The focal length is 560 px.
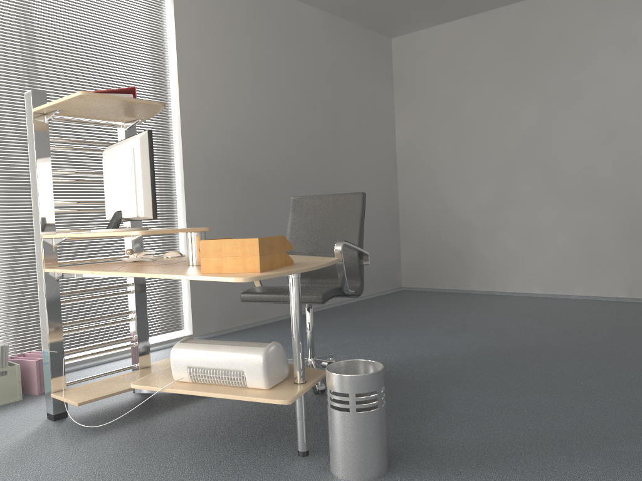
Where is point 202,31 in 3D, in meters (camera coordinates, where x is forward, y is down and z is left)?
(4.42, -1.66, 0.95)

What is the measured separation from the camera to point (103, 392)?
2.61m

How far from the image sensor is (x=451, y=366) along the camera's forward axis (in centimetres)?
327

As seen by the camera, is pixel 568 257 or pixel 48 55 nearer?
pixel 48 55

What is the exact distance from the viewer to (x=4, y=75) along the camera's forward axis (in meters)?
3.36

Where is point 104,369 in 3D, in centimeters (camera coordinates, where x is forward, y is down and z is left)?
(358, 83, 140)

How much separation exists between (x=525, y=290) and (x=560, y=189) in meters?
1.09

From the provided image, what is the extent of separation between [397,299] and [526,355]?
254cm

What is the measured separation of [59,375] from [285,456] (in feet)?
4.11

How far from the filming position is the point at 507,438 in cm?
220

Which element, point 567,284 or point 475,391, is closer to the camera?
point 475,391

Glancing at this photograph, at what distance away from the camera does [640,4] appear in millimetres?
4944

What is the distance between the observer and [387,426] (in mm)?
2375

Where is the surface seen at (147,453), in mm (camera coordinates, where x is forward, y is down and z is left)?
(2216, 851, 693)

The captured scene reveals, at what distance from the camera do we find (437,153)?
6.29 meters

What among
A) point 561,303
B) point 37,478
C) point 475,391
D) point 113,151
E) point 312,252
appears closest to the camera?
point 37,478

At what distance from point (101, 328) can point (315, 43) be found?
338 cm

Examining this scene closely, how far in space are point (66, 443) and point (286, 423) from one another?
93 cm

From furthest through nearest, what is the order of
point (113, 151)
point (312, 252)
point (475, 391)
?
point (312, 252) → point (475, 391) → point (113, 151)

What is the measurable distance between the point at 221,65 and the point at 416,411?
3261 mm

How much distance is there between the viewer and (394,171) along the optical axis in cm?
659

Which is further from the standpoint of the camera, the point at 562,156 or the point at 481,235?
the point at 481,235

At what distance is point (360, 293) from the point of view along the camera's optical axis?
3.15 metres
